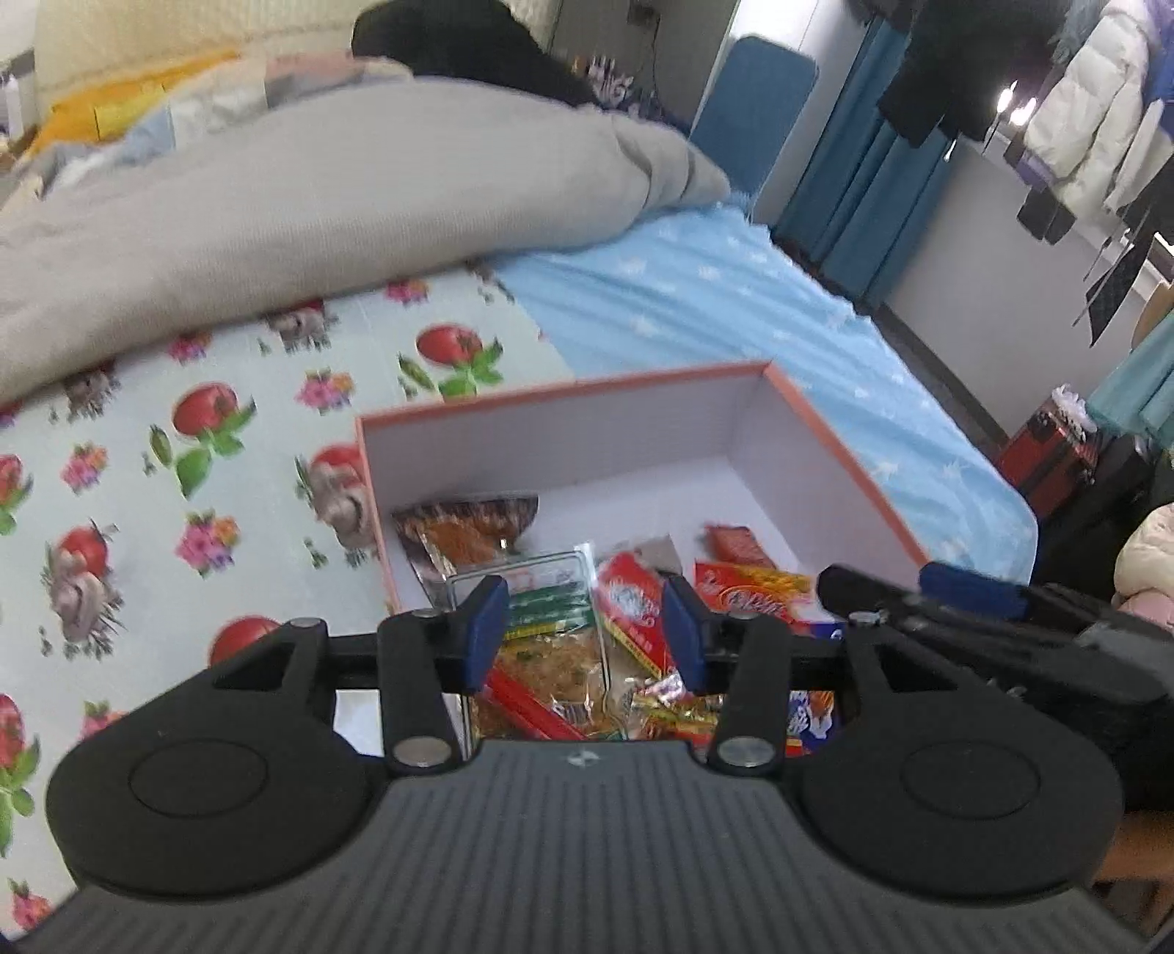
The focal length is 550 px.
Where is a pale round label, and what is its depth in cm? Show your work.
Pixel: (629, 604)
Edges: (613, 582), (654, 624)
Size in pixels = sqrt((654 - 613)^2 + (624 - 582)^2) = 59 px
Physical size ≈ 4.1 cm
Depth = focal length * physical size / size in pixels = 550 * 4.1 / 59 = 38.2 cm
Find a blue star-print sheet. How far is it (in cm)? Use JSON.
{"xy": [734, 309], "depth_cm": 73.3}
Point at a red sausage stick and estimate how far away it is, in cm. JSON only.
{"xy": [529, 705], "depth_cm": 30.0}
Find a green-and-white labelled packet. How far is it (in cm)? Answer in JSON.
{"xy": [551, 599], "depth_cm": 34.8}
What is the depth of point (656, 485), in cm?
48.7
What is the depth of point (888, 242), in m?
1.943
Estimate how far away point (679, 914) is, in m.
0.036
